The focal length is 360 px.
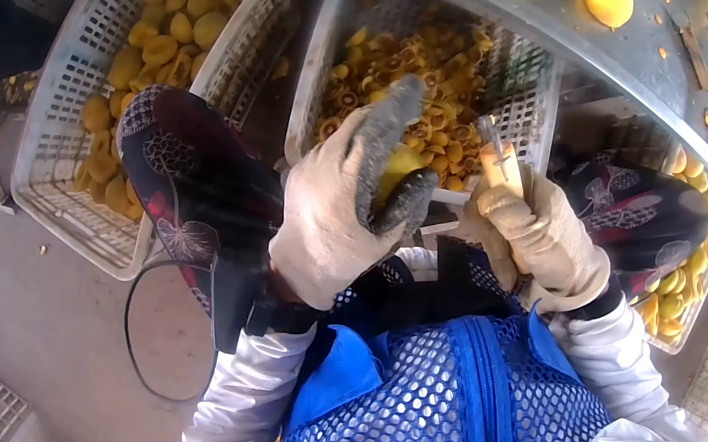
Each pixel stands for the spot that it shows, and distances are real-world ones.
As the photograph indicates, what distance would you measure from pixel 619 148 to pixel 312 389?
0.835m

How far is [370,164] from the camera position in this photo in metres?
0.195

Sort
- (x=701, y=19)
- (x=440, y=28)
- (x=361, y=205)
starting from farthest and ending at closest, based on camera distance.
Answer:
(x=440, y=28) > (x=701, y=19) > (x=361, y=205)

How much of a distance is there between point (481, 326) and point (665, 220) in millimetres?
314

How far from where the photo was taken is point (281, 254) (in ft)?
0.816

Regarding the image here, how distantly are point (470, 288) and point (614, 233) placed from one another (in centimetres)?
21.4

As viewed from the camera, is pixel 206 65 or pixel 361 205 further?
pixel 206 65

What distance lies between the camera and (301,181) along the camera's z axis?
22.6 centimetres

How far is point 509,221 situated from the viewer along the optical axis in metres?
0.220

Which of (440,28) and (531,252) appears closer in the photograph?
(531,252)

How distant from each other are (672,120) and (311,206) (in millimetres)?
398

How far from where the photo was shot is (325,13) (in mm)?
404

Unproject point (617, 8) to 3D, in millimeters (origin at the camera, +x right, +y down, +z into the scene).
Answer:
(286, -264, 277)

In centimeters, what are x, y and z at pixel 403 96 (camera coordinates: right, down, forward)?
(2.5, -6.8, 18.4)

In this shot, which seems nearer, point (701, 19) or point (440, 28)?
point (701, 19)

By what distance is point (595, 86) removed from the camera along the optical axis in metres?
0.367

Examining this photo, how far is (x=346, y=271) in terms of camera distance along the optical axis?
0.237 meters

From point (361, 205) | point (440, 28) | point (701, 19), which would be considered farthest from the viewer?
point (440, 28)

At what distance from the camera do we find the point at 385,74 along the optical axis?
613 mm

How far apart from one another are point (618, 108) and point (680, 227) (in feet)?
2.156

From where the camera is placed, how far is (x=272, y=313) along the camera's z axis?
234 mm

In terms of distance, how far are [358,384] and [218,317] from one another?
104 mm

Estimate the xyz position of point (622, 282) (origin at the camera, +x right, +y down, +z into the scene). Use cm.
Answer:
(30.7, 7.2, 32.0)
